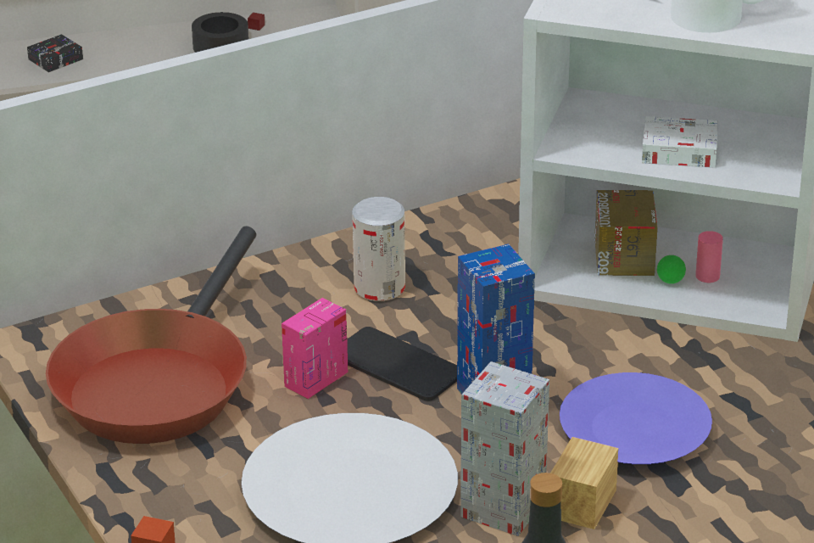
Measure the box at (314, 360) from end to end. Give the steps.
Real size: about 10.8 cm
Opposite edges: (313, 304), (316, 393)
Size in the image = sqrt((316 - 313)^2 + (393 - 304)^2) = 89 px
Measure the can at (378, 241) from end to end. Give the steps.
Real size: about 13.4 cm
Opposite edges: (377, 197), (380, 301)
Size in the image = sqrt((380 - 377)^2 + (301 - 197)^2) = 104 px
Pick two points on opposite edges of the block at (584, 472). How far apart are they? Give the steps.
Real size: about 9.4 cm
Opposite edges: (573, 523), (592, 442)
Size in the image = sqrt((592 - 573)^2 + (523 - 442)^2) = 83 px
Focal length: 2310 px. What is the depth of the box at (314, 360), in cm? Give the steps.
Distance = focal length * real size / size in the image = 2310 * 10.8 / 89 = 280.3 cm
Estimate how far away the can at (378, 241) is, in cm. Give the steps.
Distance = focal length * real size / size in the image = 2310 * 13.4 / 104 = 297.6 cm
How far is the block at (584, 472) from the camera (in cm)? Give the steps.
Distance = focal length * real size / size in the image = 2310 * 9.4 / 83 = 261.6 cm
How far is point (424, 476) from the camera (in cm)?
264.5
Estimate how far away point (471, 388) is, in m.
2.51
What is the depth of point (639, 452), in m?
2.69
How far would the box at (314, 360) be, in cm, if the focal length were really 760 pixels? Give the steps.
Distance = focal length * real size / size in the image = 760 * 10.8 / 89 = 92.2 cm
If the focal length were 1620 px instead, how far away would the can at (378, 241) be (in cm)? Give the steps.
Distance = focal length * real size / size in the image = 1620 * 13.4 / 104 = 208.7 cm
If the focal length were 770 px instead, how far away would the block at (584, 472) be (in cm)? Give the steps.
Distance = focal length * real size / size in the image = 770 * 9.4 / 83 = 87.2 cm
